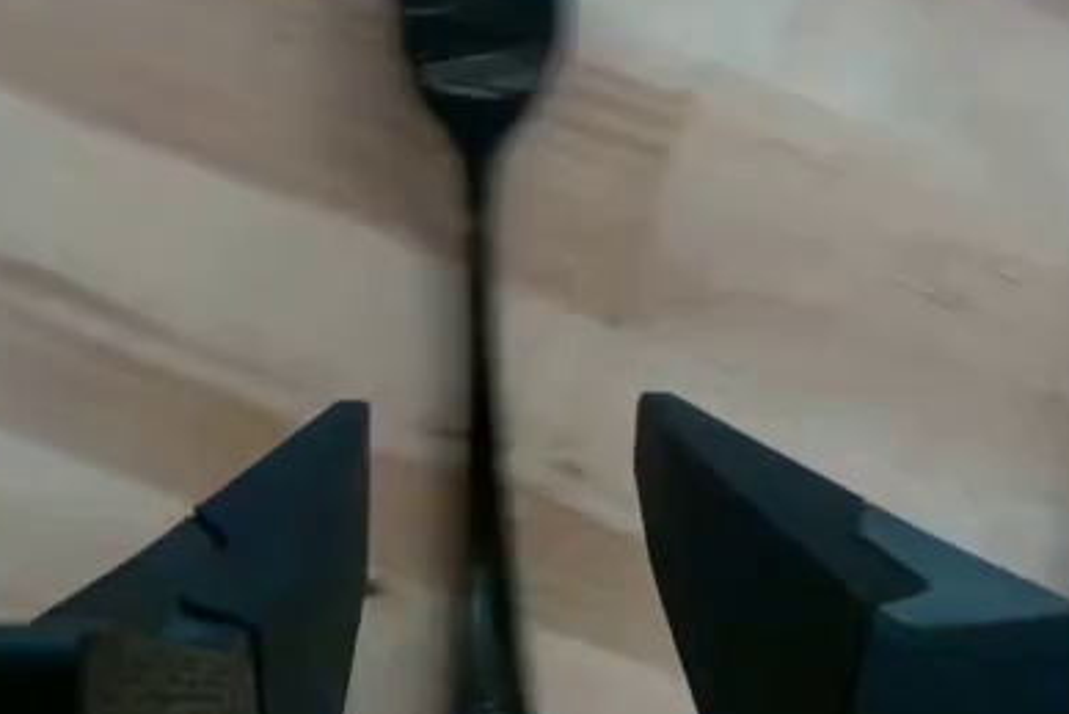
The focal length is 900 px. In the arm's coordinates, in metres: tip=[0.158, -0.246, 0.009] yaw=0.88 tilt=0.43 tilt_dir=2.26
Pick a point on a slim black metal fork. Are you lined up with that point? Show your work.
Slim black metal fork: pixel (466, 117)
Going straight down, the gripper lands at: (479, 416)
Error right in the image ≈ -0.003 m
Error up in the image ≈ 0.044 m
Image right, in the arm's axes = (cos(yaw), sin(yaw)) = (cos(0.88), sin(0.88)) = (0.637, 0.771)
Image up, in the arm's axes = (-sin(yaw), cos(yaw)) = (-0.771, 0.637)
Move = error right × image right + error up × image up = -0.003 × (0.637, 0.771) + 0.044 × (-0.771, 0.637) = (-0.036, 0.026) m
New position = tip + move = (0.158, -0.246) + (-0.036, 0.026) = (0.122, -0.220) m
Length of the move = √((-0.036)² + 0.026²) = 0.044 m
Lined up (within 0.02 m)? 0.044 ≥ 0.02, so no
